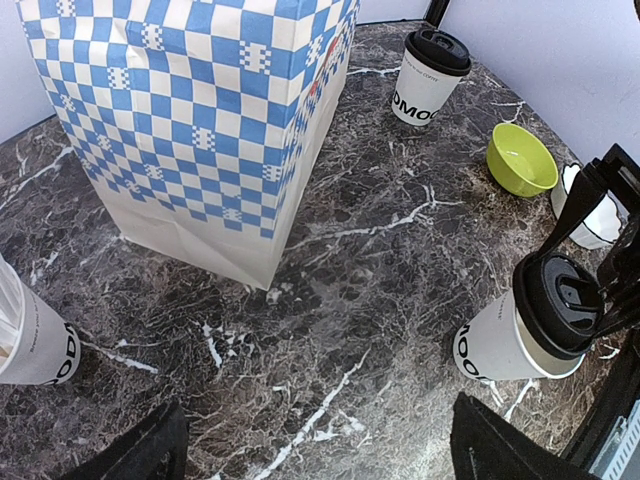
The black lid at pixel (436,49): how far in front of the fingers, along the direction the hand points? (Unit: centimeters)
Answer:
It's 33.2cm.
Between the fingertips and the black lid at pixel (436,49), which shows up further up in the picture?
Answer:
In the picture, the black lid at pixel (436,49) appears further up.
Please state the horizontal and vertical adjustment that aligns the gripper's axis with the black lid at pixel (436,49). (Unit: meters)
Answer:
Aligning the claw with the black lid at pixel (436,49) in gripper coordinates takes 0.139m to the right and 0.152m up.
